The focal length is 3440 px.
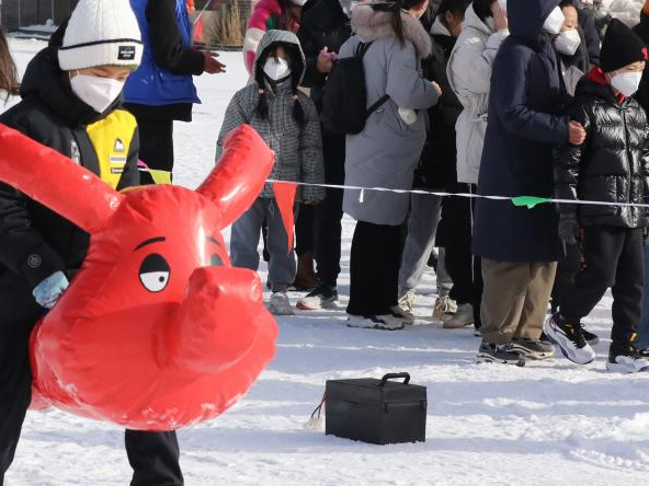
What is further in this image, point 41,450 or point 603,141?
point 603,141

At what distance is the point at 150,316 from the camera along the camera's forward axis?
901 cm

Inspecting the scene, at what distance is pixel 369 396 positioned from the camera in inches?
544

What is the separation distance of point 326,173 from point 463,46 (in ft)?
9.74

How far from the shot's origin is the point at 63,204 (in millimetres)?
9419

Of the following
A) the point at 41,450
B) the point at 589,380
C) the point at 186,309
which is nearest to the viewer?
the point at 186,309

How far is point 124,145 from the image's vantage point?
10.5m

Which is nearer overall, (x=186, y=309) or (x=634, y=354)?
(x=186, y=309)

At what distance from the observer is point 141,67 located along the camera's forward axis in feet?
63.8

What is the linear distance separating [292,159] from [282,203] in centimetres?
55

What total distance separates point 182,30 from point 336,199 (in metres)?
1.77

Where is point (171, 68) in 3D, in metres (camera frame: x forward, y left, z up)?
(19.38, 0.86, 0.98)

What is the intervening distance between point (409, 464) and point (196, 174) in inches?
716

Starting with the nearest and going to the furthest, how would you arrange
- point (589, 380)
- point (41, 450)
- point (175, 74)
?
point (41, 450), point (589, 380), point (175, 74)

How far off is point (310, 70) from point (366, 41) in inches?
61.6

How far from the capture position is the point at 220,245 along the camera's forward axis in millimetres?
9576

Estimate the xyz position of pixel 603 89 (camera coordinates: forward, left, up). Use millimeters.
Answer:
(16920, -1369, 756)

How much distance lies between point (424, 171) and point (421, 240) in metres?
0.41

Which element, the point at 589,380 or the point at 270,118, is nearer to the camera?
the point at 589,380

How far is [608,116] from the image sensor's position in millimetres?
16813

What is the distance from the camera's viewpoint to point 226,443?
44.9 ft

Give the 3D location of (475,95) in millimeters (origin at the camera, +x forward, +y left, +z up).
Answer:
(18459, -807, 790)

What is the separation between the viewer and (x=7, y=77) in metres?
11.4
